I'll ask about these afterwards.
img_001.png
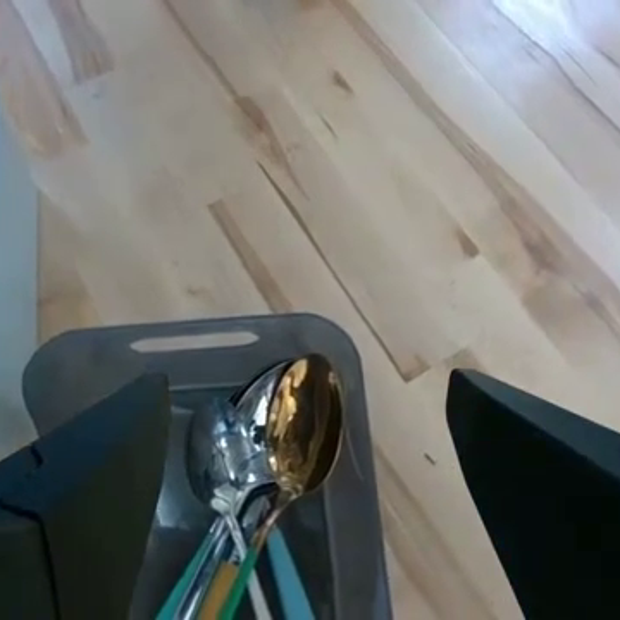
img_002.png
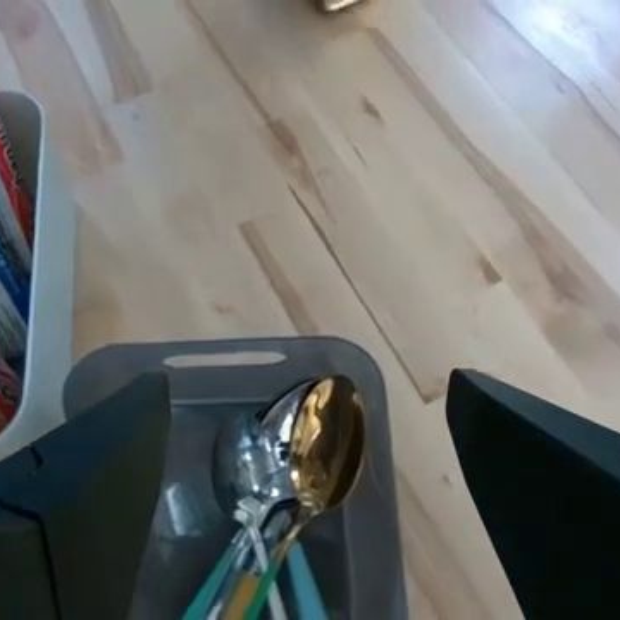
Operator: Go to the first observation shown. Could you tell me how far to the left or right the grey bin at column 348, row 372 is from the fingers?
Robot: 2.5 cm right
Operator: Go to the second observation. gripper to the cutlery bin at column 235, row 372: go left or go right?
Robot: Left
